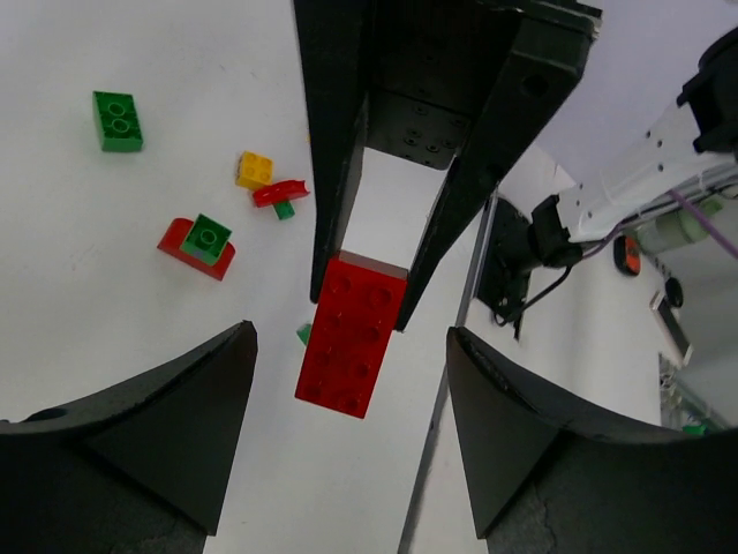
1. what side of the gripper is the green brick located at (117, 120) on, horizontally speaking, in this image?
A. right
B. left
B
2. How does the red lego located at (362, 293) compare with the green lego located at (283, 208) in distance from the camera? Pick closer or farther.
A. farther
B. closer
B
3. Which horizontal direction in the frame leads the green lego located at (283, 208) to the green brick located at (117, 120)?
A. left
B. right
A
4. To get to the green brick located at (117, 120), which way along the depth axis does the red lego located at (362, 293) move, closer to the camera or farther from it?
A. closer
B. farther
B
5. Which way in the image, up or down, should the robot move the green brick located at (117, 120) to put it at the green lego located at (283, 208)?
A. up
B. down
B
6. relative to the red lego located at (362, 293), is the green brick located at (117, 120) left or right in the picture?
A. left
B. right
A
